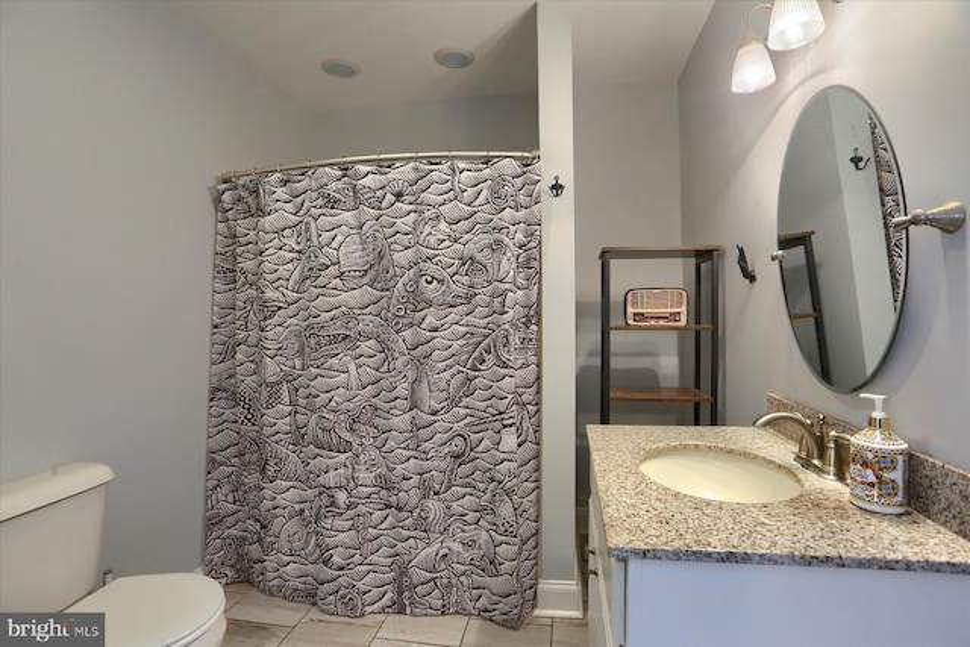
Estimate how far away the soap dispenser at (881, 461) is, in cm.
77.2
